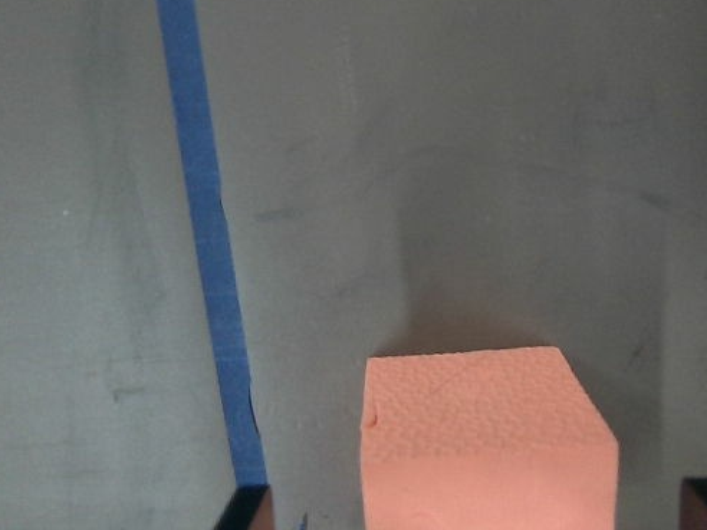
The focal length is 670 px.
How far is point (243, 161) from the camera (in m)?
0.190
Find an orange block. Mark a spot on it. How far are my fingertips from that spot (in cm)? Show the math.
Where the fingertips would meet: pixel (472, 496), depth ≈ 16.0 cm
Orange block: pixel (483, 477), depth ≈ 15.0 cm
Forward = object depth - fingertip depth = 15.0 - 16.0 = -1.0 cm
Right of the fingertips ≈ 0.2 cm
Down from the fingertips ≈ -0.8 cm
Distance = √(forward² + right² + down²) = √((-1.0)² + 0.2² + (-0.8)²) = 1.3 cm
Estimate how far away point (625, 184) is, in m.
0.196
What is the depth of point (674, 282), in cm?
20.3
